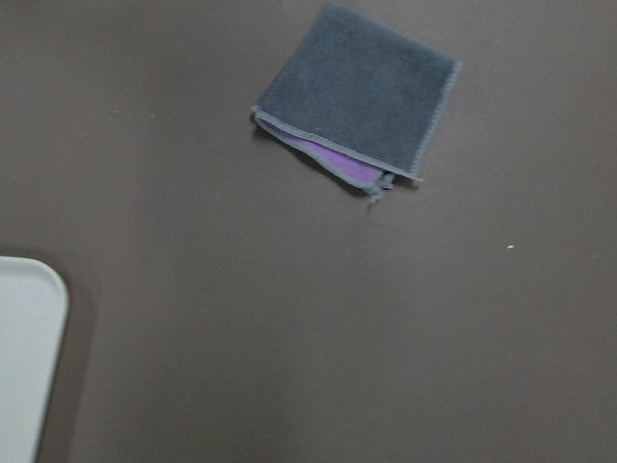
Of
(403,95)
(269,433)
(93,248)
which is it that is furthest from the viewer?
(403,95)

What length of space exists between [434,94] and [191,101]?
0.193m

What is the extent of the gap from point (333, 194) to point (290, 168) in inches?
1.52

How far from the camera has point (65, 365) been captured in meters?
0.308

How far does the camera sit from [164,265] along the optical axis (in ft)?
1.065

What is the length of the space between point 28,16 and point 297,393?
0.377 m

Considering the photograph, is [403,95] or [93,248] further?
[403,95]

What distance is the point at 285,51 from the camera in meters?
0.366

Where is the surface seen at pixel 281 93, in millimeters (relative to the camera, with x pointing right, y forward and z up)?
(-22, 348, 107)

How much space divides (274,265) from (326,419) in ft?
0.363

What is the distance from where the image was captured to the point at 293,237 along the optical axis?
12.97 inches

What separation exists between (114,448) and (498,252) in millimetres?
300

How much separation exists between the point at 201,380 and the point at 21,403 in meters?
0.122

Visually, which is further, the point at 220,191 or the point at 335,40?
the point at 335,40

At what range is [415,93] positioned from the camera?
0.350 meters

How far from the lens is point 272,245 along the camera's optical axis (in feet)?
1.076

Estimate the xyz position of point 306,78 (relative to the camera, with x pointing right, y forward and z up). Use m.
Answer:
(-0.003, 0.353, 0.120)

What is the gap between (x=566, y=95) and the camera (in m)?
0.356

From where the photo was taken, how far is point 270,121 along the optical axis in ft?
1.106

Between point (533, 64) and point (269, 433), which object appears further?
point (533, 64)

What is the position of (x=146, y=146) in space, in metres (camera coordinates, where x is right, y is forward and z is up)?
(-0.127, 0.346, 0.065)

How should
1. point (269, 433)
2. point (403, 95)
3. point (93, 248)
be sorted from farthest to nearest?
point (403, 95) → point (93, 248) → point (269, 433)

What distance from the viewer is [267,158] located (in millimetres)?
344
